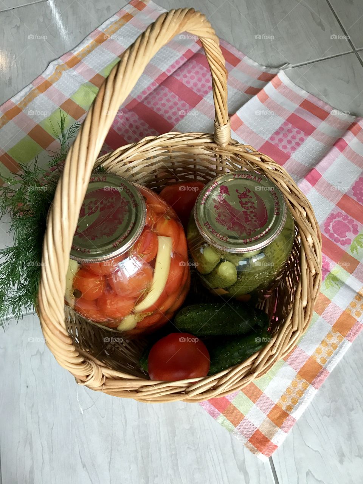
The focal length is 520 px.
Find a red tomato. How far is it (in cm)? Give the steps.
Location: (178, 358)
Edges: (148, 362), (208, 354)
Size in the image = √((208 - 148)² + (362 - 354)²) = 61 px
Physical size ≈ 6.4 cm
Distance from the camera = focal length · physical size / size in the image = 520 · 6.4 / 61 = 54.6 cm
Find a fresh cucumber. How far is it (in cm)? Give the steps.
Location: (219, 319)
Edges: (174, 320), (267, 318)
Size in the image = √((267 - 174)² + (320 - 318)²) = 93 px
Physical size ≈ 10.0 cm
Distance from the camera = focal length · physical size / size in the image = 520 · 10.0 / 93 = 55.9 cm
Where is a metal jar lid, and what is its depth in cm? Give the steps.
Location: (240, 212)
Edges: (195, 217), (286, 206)
Size in the image = √((286 - 195)² + (217 - 206)²) = 92 px
Physical size ≈ 9.2 cm
Distance from the camera = focal length · physical size / size in the image = 520 · 9.2 / 92 = 52.0 cm
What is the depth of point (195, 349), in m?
0.549
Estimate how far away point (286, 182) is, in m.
0.582
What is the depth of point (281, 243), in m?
0.528
